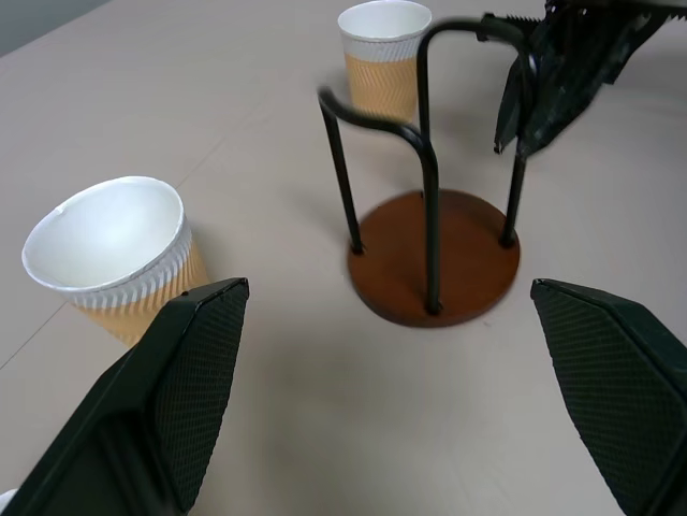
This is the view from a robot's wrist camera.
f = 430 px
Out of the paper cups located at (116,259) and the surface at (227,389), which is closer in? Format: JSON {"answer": "surface at (227,389)"}
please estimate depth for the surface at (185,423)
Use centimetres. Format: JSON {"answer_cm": 6.8}
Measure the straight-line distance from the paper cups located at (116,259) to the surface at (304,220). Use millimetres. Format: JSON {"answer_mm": 126}
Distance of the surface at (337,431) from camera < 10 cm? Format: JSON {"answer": false}
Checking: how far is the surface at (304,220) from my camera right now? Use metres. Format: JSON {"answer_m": 0.305}
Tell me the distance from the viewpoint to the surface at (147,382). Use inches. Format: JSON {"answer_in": 2.4}
